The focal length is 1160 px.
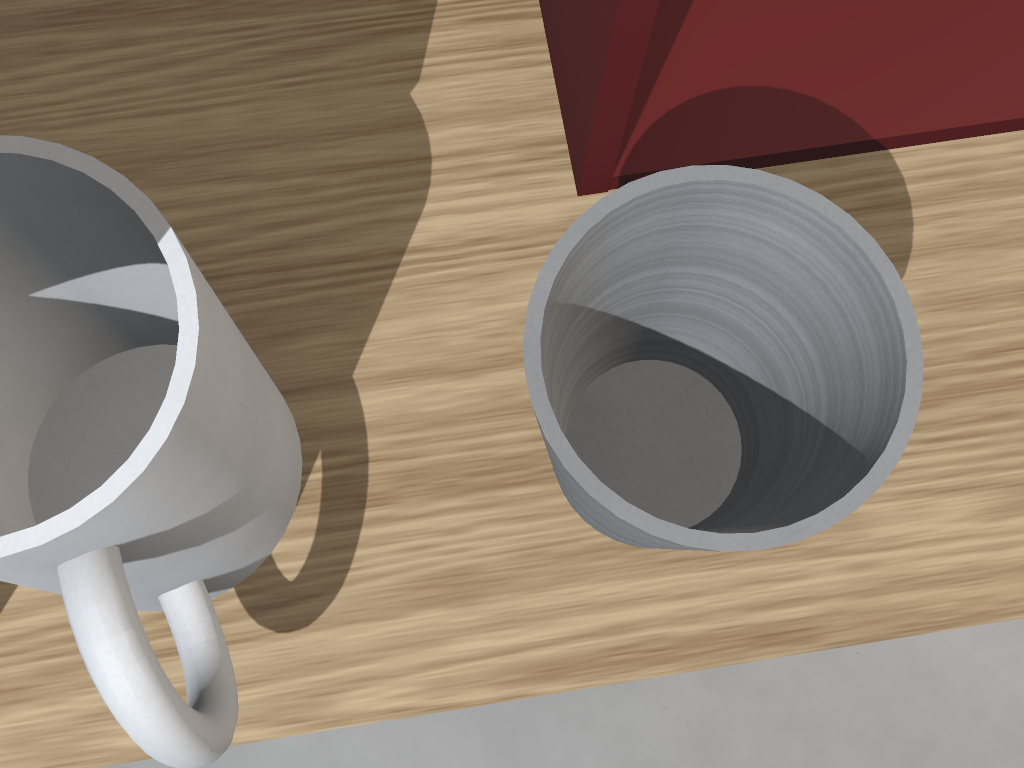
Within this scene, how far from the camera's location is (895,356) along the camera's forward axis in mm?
207

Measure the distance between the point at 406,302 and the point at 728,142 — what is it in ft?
0.305

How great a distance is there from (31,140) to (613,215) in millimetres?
99

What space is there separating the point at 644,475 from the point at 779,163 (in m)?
0.093

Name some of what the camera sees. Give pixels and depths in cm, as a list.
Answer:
- cup [720,361]: 27.6 cm

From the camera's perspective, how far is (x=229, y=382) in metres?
0.199

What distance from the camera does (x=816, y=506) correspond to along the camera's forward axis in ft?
0.667

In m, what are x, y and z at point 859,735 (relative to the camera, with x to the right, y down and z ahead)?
(0.274, 0.277, 0.913)

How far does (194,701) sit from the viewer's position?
0.227 meters

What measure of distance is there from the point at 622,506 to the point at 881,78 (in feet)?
0.555

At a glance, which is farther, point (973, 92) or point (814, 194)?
point (973, 92)

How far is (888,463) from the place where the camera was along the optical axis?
198mm

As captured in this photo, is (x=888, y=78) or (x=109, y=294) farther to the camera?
(x=888, y=78)

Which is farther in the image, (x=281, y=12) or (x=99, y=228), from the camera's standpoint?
(x=281, y=12)

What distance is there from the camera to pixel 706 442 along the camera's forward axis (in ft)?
0.929

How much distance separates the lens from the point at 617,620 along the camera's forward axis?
0.276 metres

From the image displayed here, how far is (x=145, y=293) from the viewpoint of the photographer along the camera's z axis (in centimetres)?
24.7

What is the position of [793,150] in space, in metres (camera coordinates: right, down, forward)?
(0.073, -0.060, 0.299)
